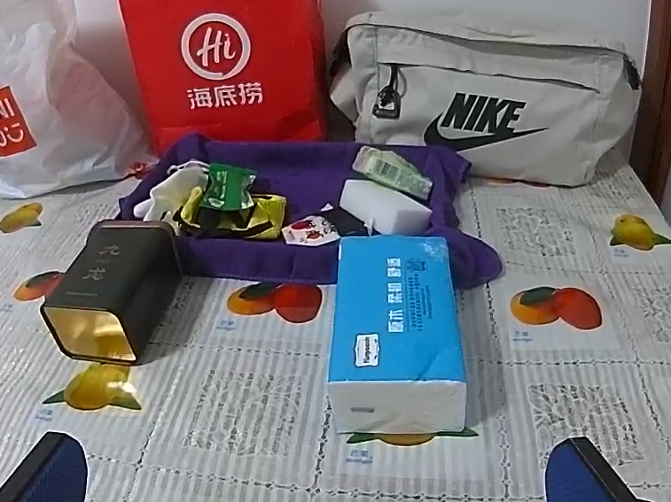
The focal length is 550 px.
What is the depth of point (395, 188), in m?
0.54
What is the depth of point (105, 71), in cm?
73.3
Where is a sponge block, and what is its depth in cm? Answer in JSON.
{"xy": [377, 205], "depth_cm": 51.4}
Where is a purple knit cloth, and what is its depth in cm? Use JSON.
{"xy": [308, 173], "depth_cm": 63.8}
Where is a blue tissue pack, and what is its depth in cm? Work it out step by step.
Position in the image: (396, 350)
Edge pixels: (331, 334), (459, 334)
Size in the image = 459 - 331 = 128 px
True size ≈ 8.5 cm
Depth = focal length × true size / size in the image = 550 × 8.5 / 128 = 36.5 cm
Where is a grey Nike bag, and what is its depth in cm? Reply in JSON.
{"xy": [529, 102], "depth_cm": 55.7}
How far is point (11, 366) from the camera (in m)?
0.44
